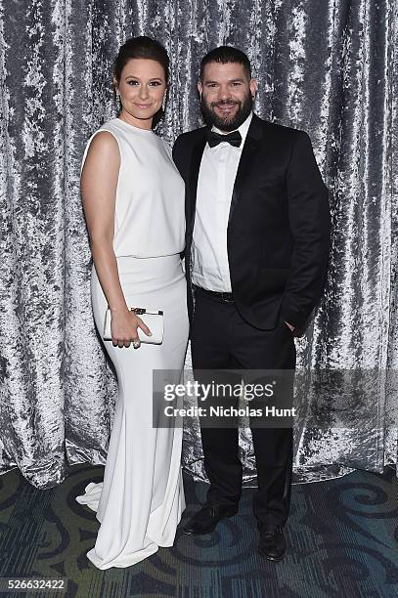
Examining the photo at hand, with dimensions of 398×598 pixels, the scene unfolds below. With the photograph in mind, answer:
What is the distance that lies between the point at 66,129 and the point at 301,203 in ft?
3.84

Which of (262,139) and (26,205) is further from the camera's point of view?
(26,205)

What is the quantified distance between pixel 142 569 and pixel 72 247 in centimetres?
145

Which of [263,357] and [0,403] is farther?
[0,403]

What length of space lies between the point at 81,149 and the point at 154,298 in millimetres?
920

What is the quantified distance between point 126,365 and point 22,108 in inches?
49.9

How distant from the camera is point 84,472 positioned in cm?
341

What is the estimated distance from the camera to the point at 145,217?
2535 millimetres

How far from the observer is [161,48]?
101 inches

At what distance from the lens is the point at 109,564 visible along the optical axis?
2623 mm

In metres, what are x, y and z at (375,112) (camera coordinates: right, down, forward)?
(0.78, -0.82, 3.09)

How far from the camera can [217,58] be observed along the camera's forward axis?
262 centimetres

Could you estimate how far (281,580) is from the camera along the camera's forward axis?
2566mm

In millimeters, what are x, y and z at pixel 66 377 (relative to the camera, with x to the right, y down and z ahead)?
(-653, 387, 3439)

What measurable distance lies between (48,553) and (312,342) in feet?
4.98

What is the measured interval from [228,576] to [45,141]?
195 centimetres

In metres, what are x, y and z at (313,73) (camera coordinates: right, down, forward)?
(0.50, -0.98, 3.03)

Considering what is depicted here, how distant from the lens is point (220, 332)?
9.00 ft

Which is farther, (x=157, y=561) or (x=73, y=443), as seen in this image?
(x=73, y=443)

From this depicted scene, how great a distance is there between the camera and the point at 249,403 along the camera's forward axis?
2.84 m

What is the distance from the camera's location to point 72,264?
327 centimetres
